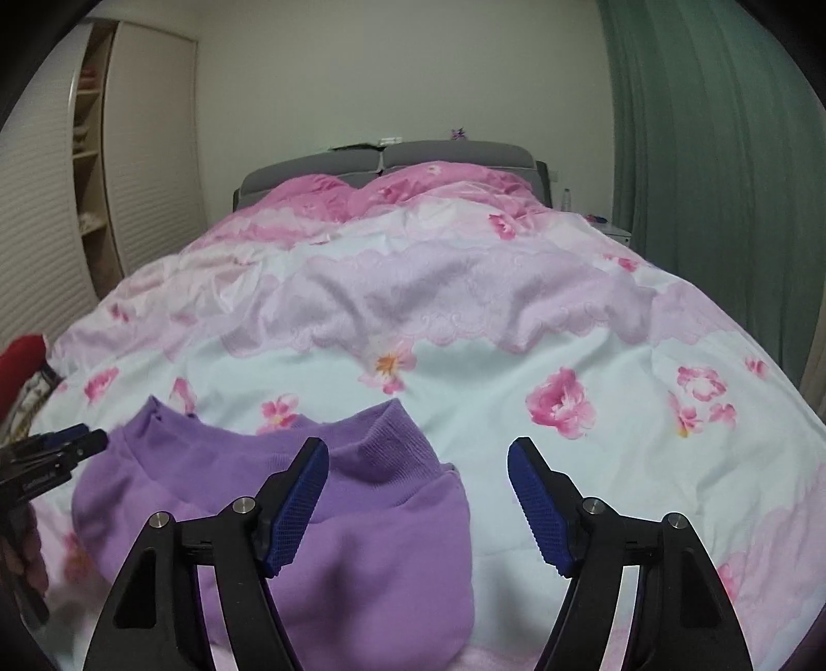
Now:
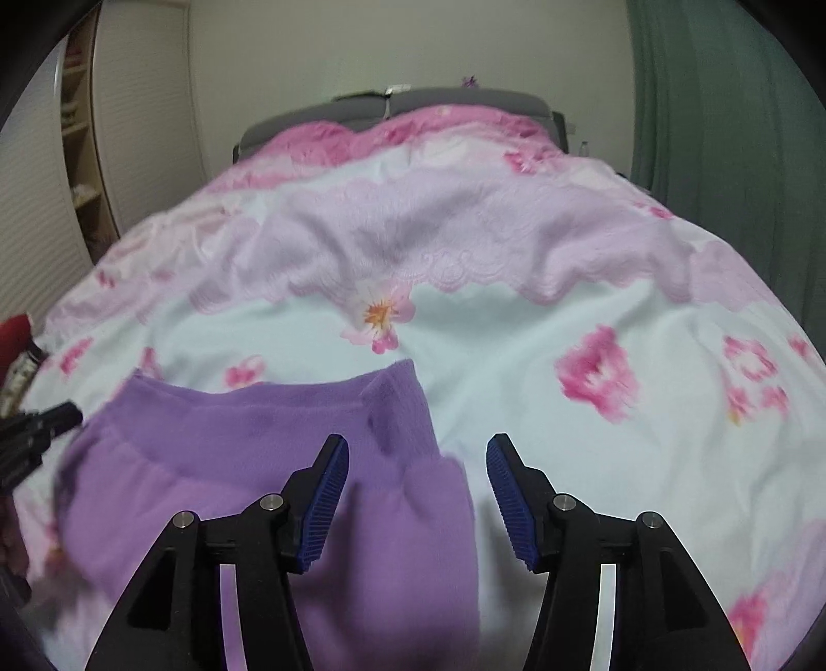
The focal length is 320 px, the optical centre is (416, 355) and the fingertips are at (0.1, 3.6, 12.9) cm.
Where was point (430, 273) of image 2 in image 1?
[428, 331]
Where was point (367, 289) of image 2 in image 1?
[378, 343]
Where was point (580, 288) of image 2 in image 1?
[547, 338]
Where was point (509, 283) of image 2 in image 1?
[490, 337]
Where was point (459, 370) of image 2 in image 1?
[452, 407]
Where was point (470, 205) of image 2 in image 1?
[459, 274]
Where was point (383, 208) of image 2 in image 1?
[390, 277]
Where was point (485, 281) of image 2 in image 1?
[471, 337]
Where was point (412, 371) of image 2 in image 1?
[401, 406]
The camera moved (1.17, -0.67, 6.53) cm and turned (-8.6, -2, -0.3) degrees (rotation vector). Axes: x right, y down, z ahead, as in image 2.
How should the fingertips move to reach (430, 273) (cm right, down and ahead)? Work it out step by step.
Same point in image 1: (428, 331)
Lens distortion: too large to triangulate
Depth ≈ 23.8 cm
Right of the camera ≈ 1.1 cm
Down from the camera ≈ -6.3 cm
From the fingertips = (right, down, depth) - fingertips = (1.1, -6.3, 23.8) - (0.1, 3.6, 12.9) = (1.0, -9.9, 10.9) cm
If I closed now, would that point be between the fingertips? no
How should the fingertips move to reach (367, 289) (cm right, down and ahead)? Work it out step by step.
Same point in image 1: (378, 343)
Lens distortion: small
Without the rotation = (378, 343) rotated by (8.6, 2, 0.3) degrees = (389, 294)
Disparity in x = 389 - 367 = 22 px
Pixels from centre = 389 - 416 = -27 px
Depth = (focal length · move right - pixels from centre · move ahead) / disparity = (320 · 1.17 - (-27) · 6.53) / 22 = (374.4 - (-176.31)) / 22 = 550.71 / 22 = 25.0 cm
Right of the camera ≈ -4.0 cm
Down from the camera ≈ -5.3 cm
From the fingertips = (right, down, depth) - fingertips = (-4.0, -5.3, 25.0) - (0.1, 3.6, 12.9) = (-4.1, -8.9, 12.1) cm
If I closed now, would that point be between the fingertips? no
